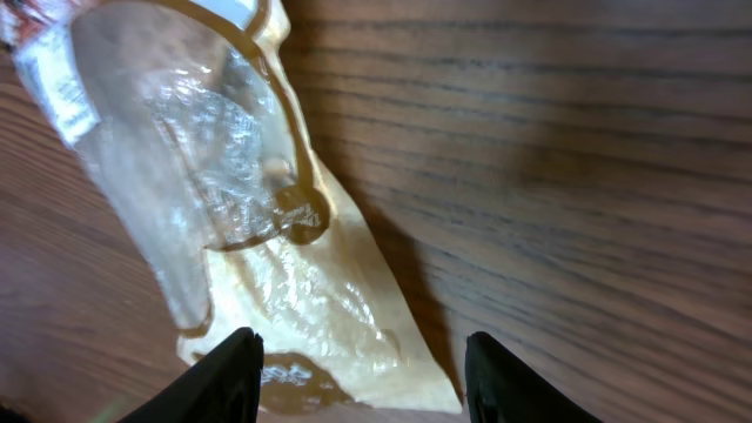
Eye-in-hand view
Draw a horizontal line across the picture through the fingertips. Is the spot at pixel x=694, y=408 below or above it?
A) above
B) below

B) below

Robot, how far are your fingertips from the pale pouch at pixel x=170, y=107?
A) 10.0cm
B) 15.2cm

A) 10.0cm

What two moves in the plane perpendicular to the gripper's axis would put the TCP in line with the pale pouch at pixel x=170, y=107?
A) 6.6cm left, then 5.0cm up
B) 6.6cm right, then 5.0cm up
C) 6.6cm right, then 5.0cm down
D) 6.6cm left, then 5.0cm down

A) 6.6cm left, then 5.0cm up

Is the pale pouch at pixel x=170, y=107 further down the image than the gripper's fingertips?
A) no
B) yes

A) no

